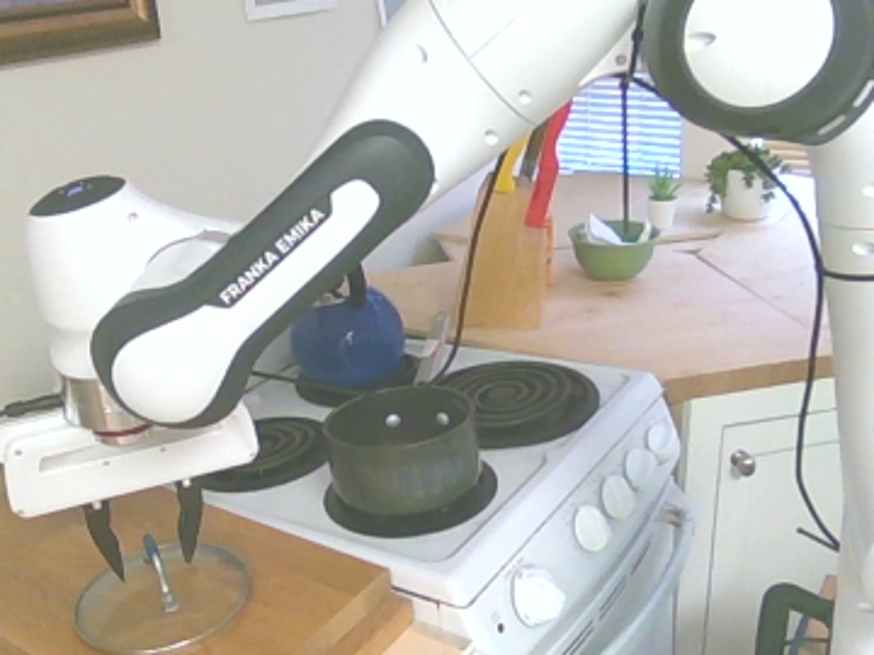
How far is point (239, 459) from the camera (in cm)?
82.0
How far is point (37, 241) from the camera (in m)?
0.67
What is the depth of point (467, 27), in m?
0.55
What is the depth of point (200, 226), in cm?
69.0
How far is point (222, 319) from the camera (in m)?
0.59
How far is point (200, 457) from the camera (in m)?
0.81
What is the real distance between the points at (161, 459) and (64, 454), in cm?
7.5
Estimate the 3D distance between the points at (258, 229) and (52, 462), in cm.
30.6
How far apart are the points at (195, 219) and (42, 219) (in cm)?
10.2
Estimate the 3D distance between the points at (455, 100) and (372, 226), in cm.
8.7
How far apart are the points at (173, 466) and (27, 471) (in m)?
0.11
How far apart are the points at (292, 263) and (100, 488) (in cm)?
31.3
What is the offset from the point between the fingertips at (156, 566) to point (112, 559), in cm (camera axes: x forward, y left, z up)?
-3.3, 2.9, 1.3
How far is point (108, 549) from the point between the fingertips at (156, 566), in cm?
5.5
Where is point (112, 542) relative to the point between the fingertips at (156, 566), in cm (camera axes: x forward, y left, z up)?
-4.2, 2.6, 2.9
